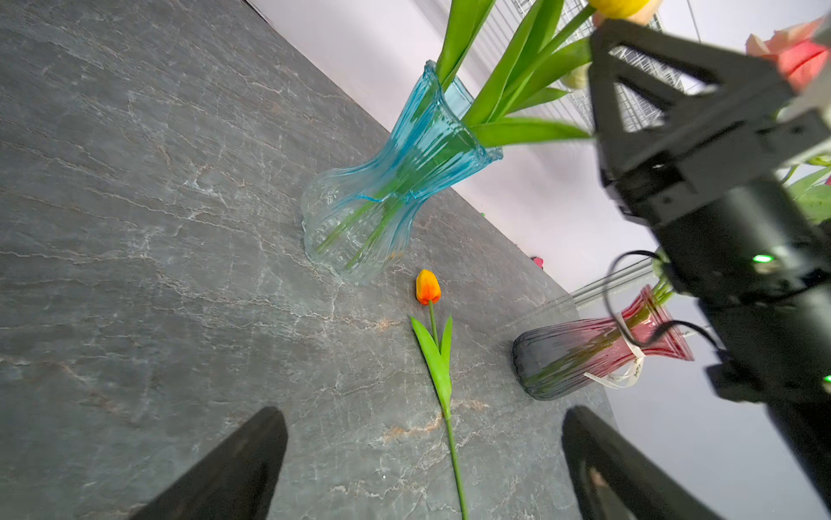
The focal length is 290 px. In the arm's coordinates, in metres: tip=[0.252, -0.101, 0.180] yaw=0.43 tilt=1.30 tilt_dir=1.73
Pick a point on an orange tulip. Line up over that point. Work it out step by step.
Orange tulip: at (427, 287)
Going straight down, the gripper lands at: (237, 475)
Offset right in the image ≈ 0.148 m
Offset up in the image ≈ 0.195 m
Image right, in the arm's axes = (cos(yaw), sin(yaw)) = (cos(0.43), sin(0.43)) = (0.909, 0.417)
Image up, in the arm's axes = (-sin(yaw), cos(yaw)) = (-0.417, 0.909)
Move = offset right × image right + offset up × image up = 0.148 × (0.909, 0.417) + 0.195 × (-0.417, 0.909) = (0.053, 0.239) m
New position = tip + move = (0.252, -0.101) + (0.053, 0.239) = (0.305, 0.138) m
Distance to move = √(0.053² + 0.239²) = 0.245 m
Lined up before moving (within 0.02 m)? 0.245 ≥ 0.02, so no
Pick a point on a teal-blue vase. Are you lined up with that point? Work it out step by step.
Teal-blue vase: at (404, 180)
Going straight down, the gripper lands at: (237, 475)
Offset right in the image ≈ 0.019 m
Offset up in the image ≈ 0.181 m
Image right, in the arm's axes = (cos(yaw), sin(yaw)) = (cos(0.43), sin(0.43)) = (0.909, 0.417)
Image up, in the arm's axes = (-sin(yaw), cos(yaw)) = (-0.417, 0.909)
Move = offset right × image right + offset up × image up = 0.019 × (0.909, 0.417) + 0.181 × (-0.417, 0.909) = (-0.058, 0.172) m
New position = tip + move = (0.252, -0.101) + (-0.058, 0.172) = (0.194, 0.071) m
Distance to move = √((-0.058)² + 0.172²) = 0.182 m
Lined up (within 0.02 m)? 0.182 ≥ 0.02, so no
